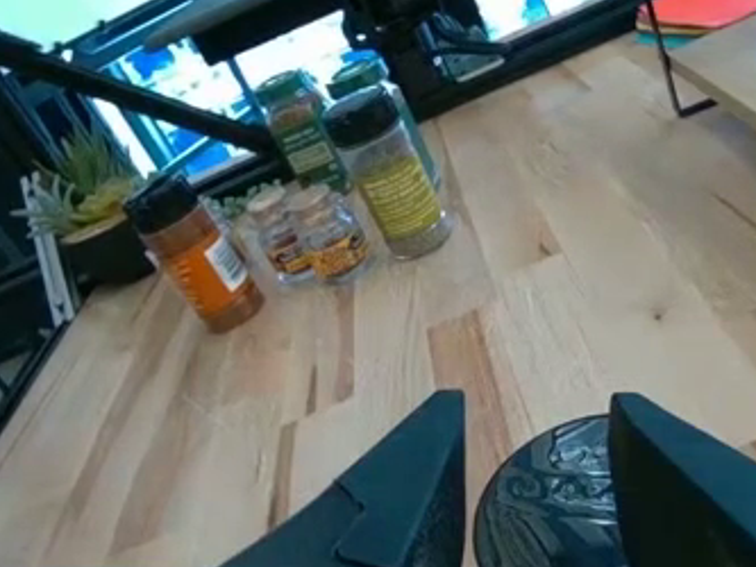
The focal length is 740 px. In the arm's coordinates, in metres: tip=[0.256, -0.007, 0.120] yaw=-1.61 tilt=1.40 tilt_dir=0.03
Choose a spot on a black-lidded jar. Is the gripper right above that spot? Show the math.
Black-lidded jar: pixel (546, 531)
Where the gripper would land: (590, 530)
Offset right in the image ~ -0.007 m
Offset up in the image ~ 0.003 m
Image right, in the arm's axes = (cos(yaw), sin(yaw)) = (cos(-1.61), sin(-1.61)) = (-0.039, -0.999)
Image up, in the arm's axes = (-sin(yaw), cos(yaw)) = (0.999, -0.039)
Move = offset right * image right + offset up * image up = -0.007 * (-0.039, -0.999) + 0.003 * (0.999, -0.039) = (0.003, 0.007) m
Goal = tip + move = (0.256, -0.007) + (0.003, 0.007) = (0.259, 0.000) m
Distance to move = sqrt(0.003**2 + 0.007**2) = 0.008 m
Lined up (within 0.02 m)? 0.008 < 0.02, so yes
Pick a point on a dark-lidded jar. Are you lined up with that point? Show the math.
Dark-lidded jar: pixel (194, 250)
Where the gripper would land: (590, 530)
Offset right in the image ~ -0.231 m
Offset up in the image ~ 0.335 m
Image right, in the arm's axes = (cos(yaw), sin(yaw)) = (cos(-1.61), sin(-1.61)) = (-0.039, -0.999)
Image up, in the arm's axes = (-sin(yaw), cos(yaw)) = (0.999, -0.039)
Move = offset right * image right + offset up * image up = -0.231 * (-0.039, -0.999) + 0.335 * (0.999, -0.039) = (0.344, 0.218) m
Goal = tip + move = (0.256, -0.007) + (0.344, 0.218) = (0.600, 0.211) m
Distance to move = sqrt(0.344**2 + 0.218**2) = 0.407 m
Lined up (within 0.02 m)? 0.407 >= 0.02, so no
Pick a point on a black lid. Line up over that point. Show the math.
Black lid: pixel (359, 119)
Where the gripper would land: (590, 530)
Offset right in the image ~ -0.095 m
Offset up in the image ~ 0.342 m
Image right, in the arm's axes = (cos(yaw), sin(yaw)) = (cos(-1.61), sin(-1.61)) = (-0.039, -0.999)
Image up, in the arm's axes = (-sin(yaw), cos(yaw)) = (0.999, -0.039)
Move = offset right * image right + offset up * image up = -0.095 * (-0.039, -0.999) + 0.342 * (0.999, -0.039) = (0.345, 0.082) m
Goal = tip + move = (0.256, -0.007) + (0.345, 0.082) = (0.601, 0.075) m
Distance to move = sqrt(0.345**2 + 0.082**2) = 0.355 m
Lined up to begin with (within 0.02 m)? 0.355 >= 0.02, so no
